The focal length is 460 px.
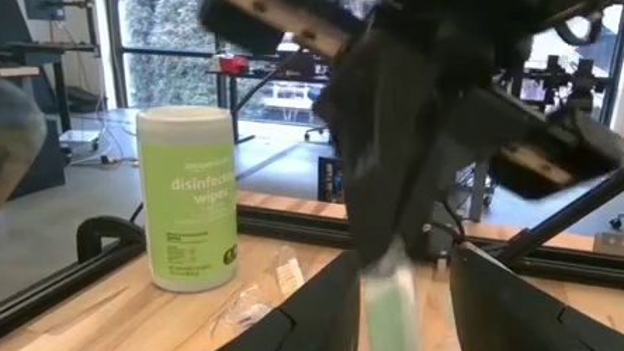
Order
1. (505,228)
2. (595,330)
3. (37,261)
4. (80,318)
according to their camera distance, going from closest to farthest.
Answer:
(595,330), (80,318), (505,228), (37,261)

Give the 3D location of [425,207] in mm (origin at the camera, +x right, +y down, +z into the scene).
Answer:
(42, 12, 162)

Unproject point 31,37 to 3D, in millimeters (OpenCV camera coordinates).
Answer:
(-2253, -1121, 4012)

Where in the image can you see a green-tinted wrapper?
[392,322]

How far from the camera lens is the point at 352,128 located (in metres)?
0.18

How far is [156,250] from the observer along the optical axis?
1.863ft

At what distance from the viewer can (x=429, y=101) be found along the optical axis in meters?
0.18

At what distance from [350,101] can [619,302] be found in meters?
0.55

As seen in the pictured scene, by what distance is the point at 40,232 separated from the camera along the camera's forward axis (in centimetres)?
285.9

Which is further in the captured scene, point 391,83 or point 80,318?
point 80,318

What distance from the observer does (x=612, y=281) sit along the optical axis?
57.0 cm

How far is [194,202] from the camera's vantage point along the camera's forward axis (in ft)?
1.77

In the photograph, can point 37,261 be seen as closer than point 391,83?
No

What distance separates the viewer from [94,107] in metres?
4.90

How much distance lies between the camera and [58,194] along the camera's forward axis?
3.51 metres

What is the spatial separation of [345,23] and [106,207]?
338.9 cm

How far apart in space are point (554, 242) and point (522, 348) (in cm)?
70.1

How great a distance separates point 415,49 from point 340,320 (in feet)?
0.38
